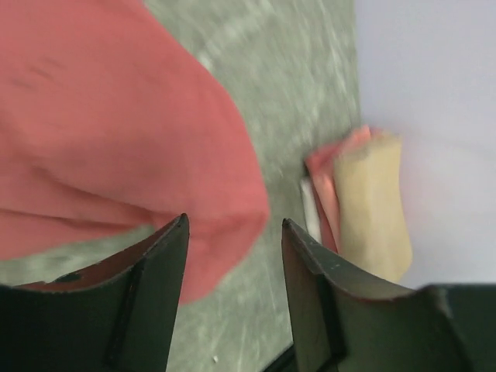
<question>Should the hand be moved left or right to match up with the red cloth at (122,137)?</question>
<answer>left</answer>
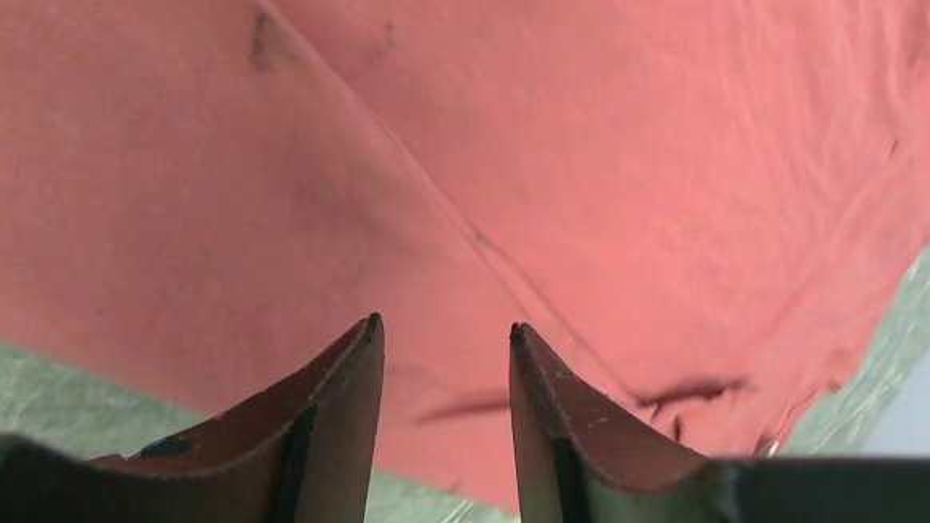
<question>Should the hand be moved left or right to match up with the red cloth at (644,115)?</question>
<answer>right</answer>
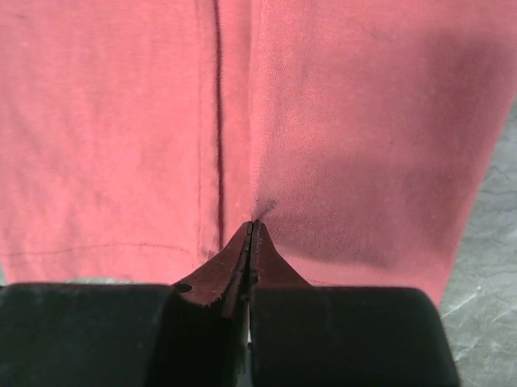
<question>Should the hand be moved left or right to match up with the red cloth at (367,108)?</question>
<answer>right</answer>
